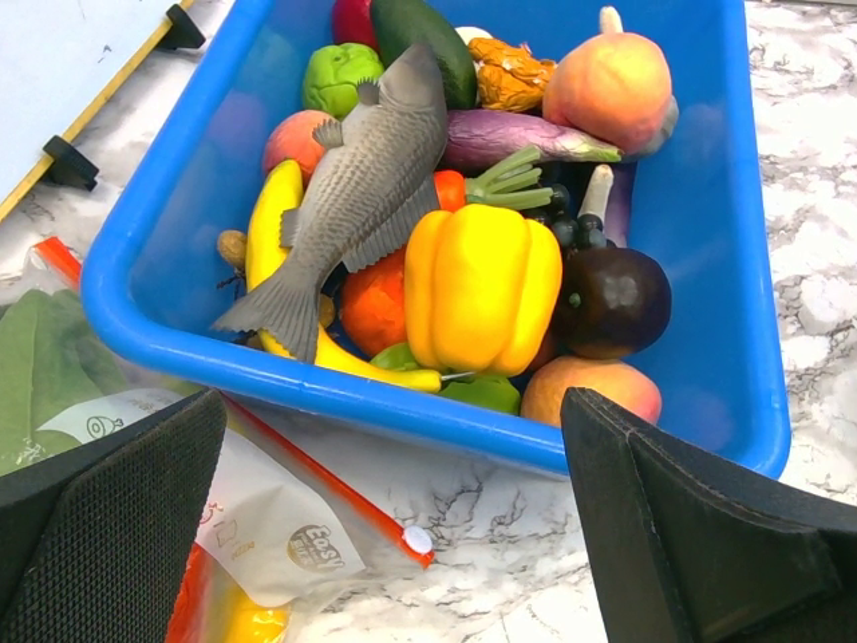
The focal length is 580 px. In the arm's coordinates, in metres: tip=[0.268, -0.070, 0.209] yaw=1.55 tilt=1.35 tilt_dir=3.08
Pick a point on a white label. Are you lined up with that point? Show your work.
White label: at (90, 421)
Spot straight below the gripper: (353, 505)
Gap right in the picture ≈ -0.108 m
Gap up in the picture ≈ 0.021 m
Picture right, in the arm's axes = (cos(yaw), sin(yaw)) = (cos(1.55), sin(1.55)) = (0.021, 1.000)
Picture up, in the arm's axes = (-sin(yaw), cos(yaw)) = (-1.000, 0.021)
Move = gap right × picture right + gap up × picture up = -0.108 × (0.021, 1.000) + 0.021 × (-1.000, 0.021) = (-0.023, -0.108) m
Goal = tip + move = (0.268, -0.070) + (-0.023, -0.108) = (0.245, -0.178) m
Distance to move = √((-0.023)² + (-0.108)²) = 0.110 m
Lined up (within 0.02 m)? 0.110 ≥ 0.02, so no
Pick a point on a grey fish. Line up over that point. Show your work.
Grey fish: at (370, 194)
Spot straight below the gripper: (353, 505)
Gap right in the picture ≈ -0.001 m
Gap up in the picture ≈ 0.156 m
Picture right, in the arm's axes = (cos(yaw), sin(yaw)) = (cos(1.55), sin(1.55)) = (0.021, 1.000)
Picture up, in the arm's axes = (-sin(yaw), cos(yaw)) = (-1.000, 0.021)
Move = gap right × picture right + gap up × picture up = -0.001 × (0.021, 1.000) + 0.156 × (-1.000, 0.021) = (-0.156, 0.002) m
Goal = tip + move = (0.268, -0.070) + (-0.156, 0.002) = (0.112, -0.068) m
Distance to move = √((-0.156)² + 0.002²) = 0.156 m
Lined up before the move (within 0.02 m)? 0.156 ≥ 0.02, so no
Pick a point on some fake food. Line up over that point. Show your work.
Fake food: at (484, 255)
Spot straight below the gripper: (353, 505)
Gap right in the picture ≈ 0.050 m
Gap up in the picture ≈ 0.100 m
Picture right, in the arm's axes = (cos(yaw), sin(yaw)) = (cos(1.55), sin(1.55)) = (0.021, 1.000)
Picture up, in the arm's axes = (-sin(yaw), cos(yaw)) = (-1.000, 0.021)
Move = gap right × picture right + gap up × picture up = 0.050 × (0.021, 1.000) + 0.100 × (-1.000, 0.021) = (-0.099, 0.052) m
Goal = tip + move = (0.268, -0.070) + (-0.099, 0.052) = (0.169, -0.018) m
Distance to move = √((-0.099)² + 0.052²) = 0.112 m
Lined up before the move (within 0.02 m)? 0.112 ≥ 0.02, so no
